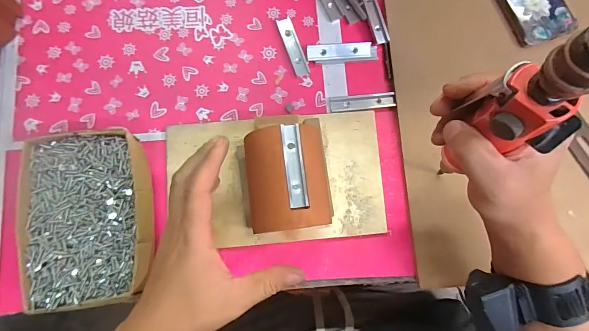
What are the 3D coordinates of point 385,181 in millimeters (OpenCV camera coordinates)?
(107, 19, 397)

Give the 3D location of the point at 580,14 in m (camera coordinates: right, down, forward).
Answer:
(0.370, -0.195, 0.436)

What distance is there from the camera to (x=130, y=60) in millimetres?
409

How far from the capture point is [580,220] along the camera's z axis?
38.6 cm

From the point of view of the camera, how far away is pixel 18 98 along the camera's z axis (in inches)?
15.47

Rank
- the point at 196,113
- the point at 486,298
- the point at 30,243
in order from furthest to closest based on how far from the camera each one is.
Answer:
the point at 196,113, the point at 30,243, the point at 486,298

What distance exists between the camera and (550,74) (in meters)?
0.17

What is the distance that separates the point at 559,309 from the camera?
26.5 cm

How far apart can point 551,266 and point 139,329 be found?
0.33m

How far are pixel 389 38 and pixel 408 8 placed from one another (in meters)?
0.05

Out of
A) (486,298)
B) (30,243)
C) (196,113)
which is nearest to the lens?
(486,298)

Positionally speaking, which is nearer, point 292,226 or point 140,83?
point 292,226

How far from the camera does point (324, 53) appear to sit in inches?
16.33

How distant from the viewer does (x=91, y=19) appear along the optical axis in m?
0.41

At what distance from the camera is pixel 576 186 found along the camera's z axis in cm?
39.1

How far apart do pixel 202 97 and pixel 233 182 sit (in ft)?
0.37

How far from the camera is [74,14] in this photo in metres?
0.41

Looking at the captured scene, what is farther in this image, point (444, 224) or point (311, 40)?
point (311, 40)

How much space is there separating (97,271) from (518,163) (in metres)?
0.37

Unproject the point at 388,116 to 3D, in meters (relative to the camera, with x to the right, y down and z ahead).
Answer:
(0.114, -0.060, 0.408)

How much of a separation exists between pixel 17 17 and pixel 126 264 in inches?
12.85

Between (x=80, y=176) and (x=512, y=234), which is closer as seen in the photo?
(x=512, y=234)

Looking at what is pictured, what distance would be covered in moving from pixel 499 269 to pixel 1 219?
0.52 m
